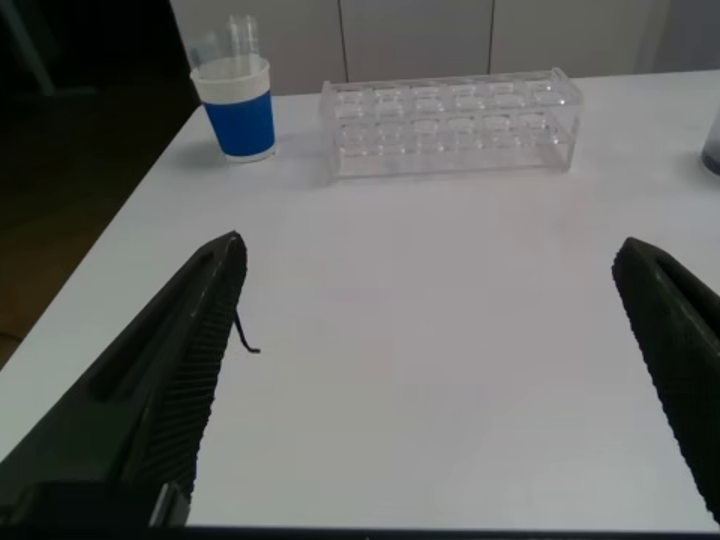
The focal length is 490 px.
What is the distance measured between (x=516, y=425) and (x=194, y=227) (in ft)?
1.049

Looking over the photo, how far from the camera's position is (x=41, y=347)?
13.63 inches

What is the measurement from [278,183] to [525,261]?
253 mm

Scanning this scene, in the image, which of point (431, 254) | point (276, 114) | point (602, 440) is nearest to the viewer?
point (602, 440)

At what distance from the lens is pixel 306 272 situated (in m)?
0.381

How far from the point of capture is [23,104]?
9.443ft

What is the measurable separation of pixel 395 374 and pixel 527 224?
0.612ft

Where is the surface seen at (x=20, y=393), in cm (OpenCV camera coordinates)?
(-21.6, 7.9, 31.7)

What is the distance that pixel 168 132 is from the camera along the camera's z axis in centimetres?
243.3

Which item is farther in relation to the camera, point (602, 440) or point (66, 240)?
point (66, 240)

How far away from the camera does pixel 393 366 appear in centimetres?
30.5

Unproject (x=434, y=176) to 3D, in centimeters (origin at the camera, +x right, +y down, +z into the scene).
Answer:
(7.3, -9.2, 47.2)

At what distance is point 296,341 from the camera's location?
329 mm

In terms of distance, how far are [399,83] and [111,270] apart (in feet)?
1.049

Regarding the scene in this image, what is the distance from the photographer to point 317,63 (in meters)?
1.318

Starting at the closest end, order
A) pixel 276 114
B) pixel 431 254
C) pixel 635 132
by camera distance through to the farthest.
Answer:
pixel 431 254 < pixel 635 132 < pixel 276 114

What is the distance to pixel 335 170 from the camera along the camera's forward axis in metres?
0.481

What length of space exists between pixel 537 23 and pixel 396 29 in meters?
0.359

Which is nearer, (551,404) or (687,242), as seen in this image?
(551,404)

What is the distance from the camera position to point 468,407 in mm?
277

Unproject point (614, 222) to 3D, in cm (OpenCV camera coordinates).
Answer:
(21.2, -3.9, 39.2)

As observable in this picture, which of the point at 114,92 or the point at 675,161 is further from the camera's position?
the point at 114,92

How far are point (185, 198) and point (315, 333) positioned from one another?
233 mm
